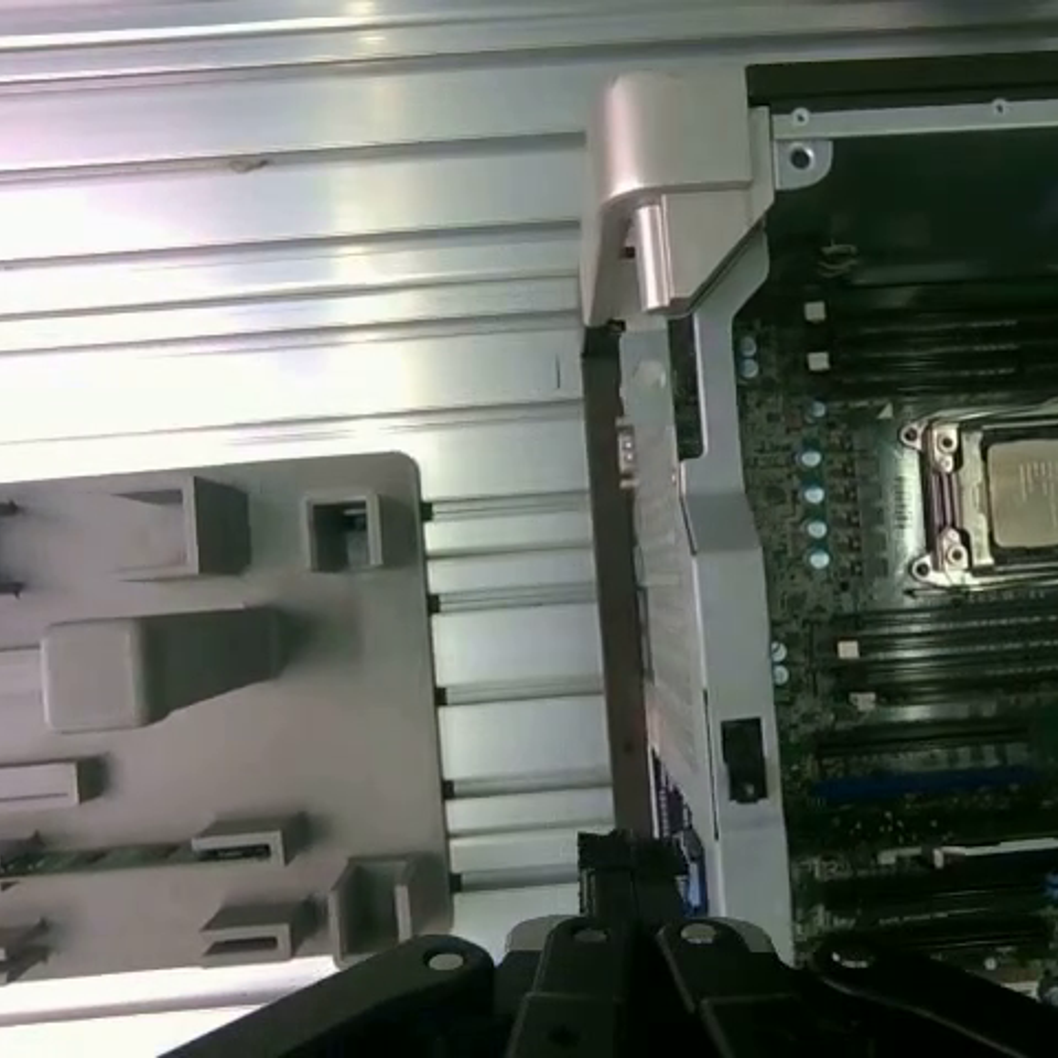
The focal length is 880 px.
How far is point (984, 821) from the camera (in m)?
0.304
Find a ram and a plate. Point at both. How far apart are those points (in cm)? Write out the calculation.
Ram: pixel (82, 856), depth ≈ 35.4 cm
Plate: pixel (162, 752), depth ≈ 36.1 cm
Difference in the image plane ≈ 5.1 cm
Depth difference = 36.1 - 35.4 = 0.7 cm
Straight-line distance = √(difference in the image plane² + depth difference²) = √(5.1² + 0.7²) = 5.1 cm
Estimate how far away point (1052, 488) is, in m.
0.355
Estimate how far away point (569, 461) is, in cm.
37.7
